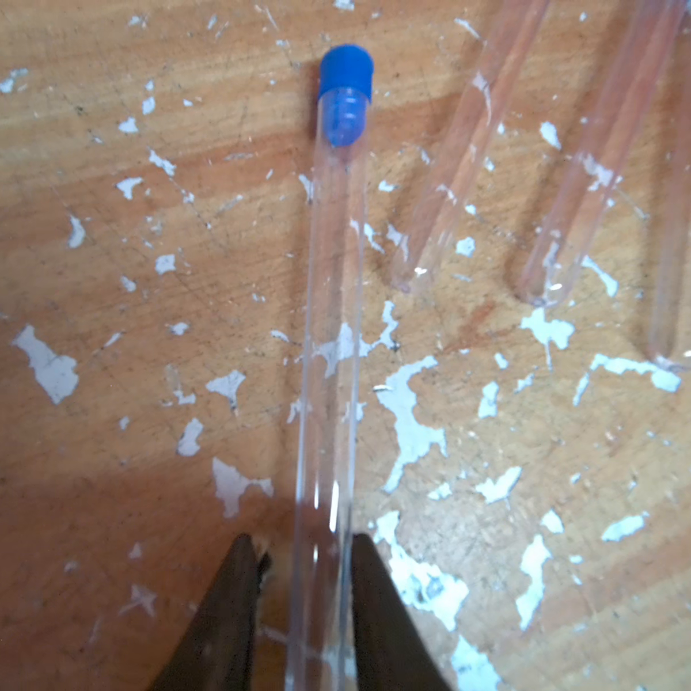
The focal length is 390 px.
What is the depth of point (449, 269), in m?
0.113
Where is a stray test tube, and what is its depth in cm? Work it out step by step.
Pixel: (568, 226)
Opposite edges: (582, 140), (626, 159)
Size in pixels = sqrt((626 - 582)^2 + (159 - 140)^2) = 48 px
True size: about 1.6 cm
Depth = focal length * true size / size in pixels = 390 * 1.6 / 48 = 13.0 cm
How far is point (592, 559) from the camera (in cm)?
10.8
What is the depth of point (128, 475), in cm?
9.3
